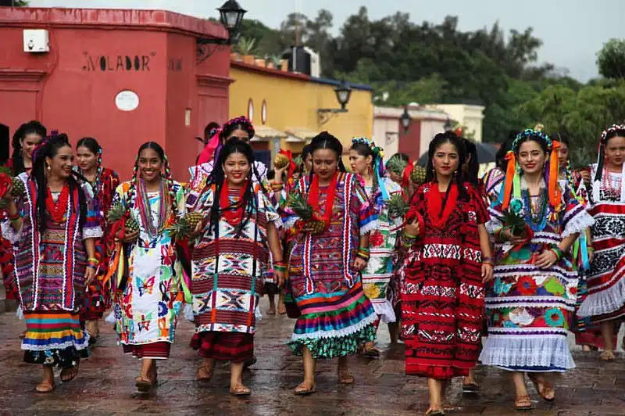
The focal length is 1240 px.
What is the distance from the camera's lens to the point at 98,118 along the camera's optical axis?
67.2 feet

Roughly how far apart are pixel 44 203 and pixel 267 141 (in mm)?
20912

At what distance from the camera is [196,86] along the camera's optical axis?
22.3m

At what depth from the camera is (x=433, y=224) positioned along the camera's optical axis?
8227 mm

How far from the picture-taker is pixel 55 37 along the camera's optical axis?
20109mm

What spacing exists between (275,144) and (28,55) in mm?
10825

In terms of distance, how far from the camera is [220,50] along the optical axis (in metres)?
23.5

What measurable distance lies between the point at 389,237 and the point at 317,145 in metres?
2.32

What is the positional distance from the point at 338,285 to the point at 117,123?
12.0m

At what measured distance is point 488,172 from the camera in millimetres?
9836

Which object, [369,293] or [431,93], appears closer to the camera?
[369,293]

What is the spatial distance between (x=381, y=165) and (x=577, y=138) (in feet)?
66.1

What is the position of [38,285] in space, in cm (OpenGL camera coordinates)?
(-197, -56, -892)

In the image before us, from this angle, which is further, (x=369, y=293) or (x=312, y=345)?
(x=369, y=293)

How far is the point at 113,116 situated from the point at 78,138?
69 cm

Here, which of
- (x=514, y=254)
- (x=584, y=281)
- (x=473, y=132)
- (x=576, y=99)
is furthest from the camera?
(x=473, y=132)

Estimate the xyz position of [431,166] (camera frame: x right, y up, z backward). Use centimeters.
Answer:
(81, 28, -845)

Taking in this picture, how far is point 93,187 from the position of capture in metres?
10.7

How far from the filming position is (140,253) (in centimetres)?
898

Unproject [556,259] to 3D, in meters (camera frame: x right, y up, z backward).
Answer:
(1.67, -0.35, -8.45)

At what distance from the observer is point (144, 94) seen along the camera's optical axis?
2047cm

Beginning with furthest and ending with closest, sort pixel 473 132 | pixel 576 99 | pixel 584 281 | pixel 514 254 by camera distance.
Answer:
pixel 473 132, pixel 576 99, pixel 584 281, pixel 514 254

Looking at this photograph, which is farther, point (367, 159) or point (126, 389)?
point (367, 159)
